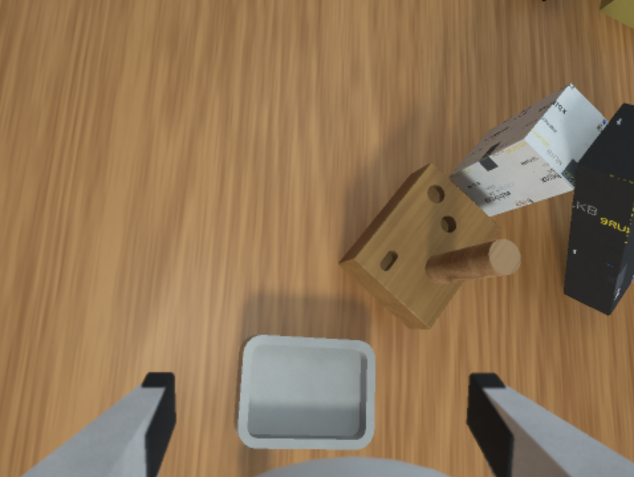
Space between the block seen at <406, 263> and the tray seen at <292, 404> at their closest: 2.8 cm
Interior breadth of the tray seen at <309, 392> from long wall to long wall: 4.9 cm
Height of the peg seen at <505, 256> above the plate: 6.6 cm
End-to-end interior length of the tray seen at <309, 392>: 6.8 cm
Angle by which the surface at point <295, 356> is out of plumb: 90 deg
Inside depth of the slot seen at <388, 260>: 0.8 cm
